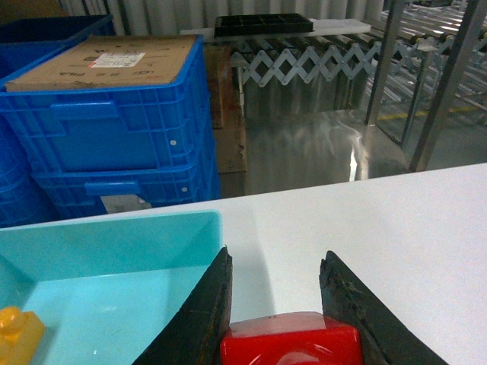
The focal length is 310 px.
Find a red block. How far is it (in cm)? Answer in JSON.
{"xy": [300, 338], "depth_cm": 6.8}
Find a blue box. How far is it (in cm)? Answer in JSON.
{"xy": [105, 281], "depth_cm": 43.6}
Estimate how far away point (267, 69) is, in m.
1.448
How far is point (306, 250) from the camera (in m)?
0.478
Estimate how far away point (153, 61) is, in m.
0.650
